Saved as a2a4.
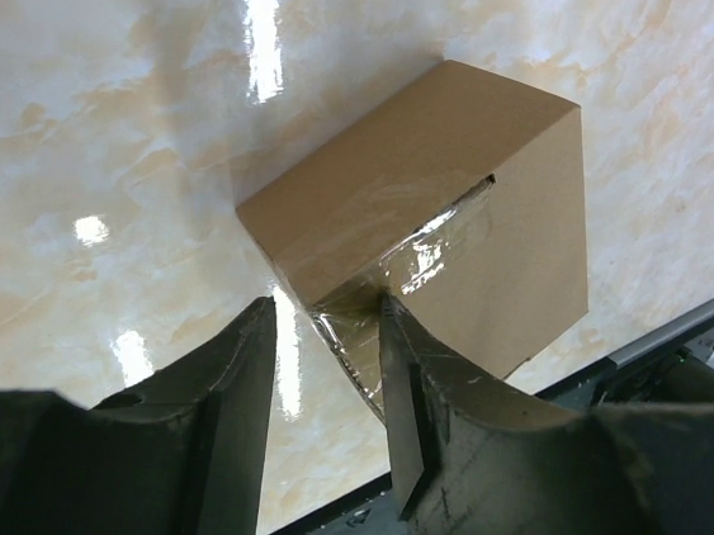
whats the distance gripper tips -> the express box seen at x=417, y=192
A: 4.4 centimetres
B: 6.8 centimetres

A

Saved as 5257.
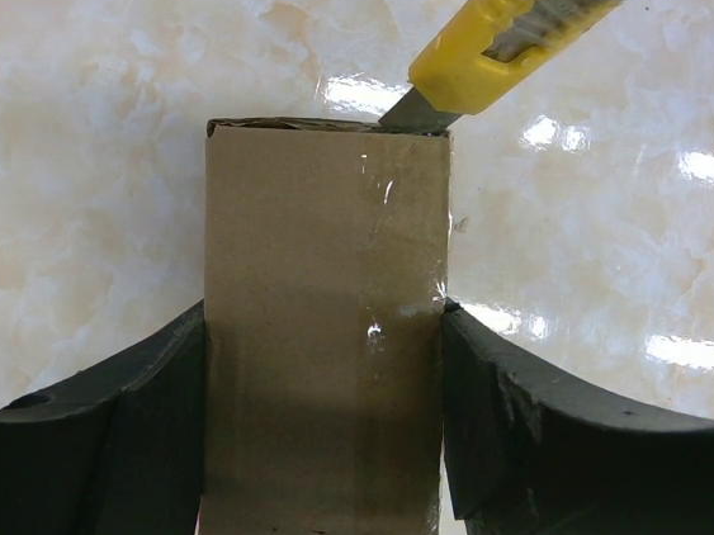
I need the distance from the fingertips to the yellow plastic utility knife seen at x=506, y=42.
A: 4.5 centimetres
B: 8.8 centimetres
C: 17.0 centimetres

B

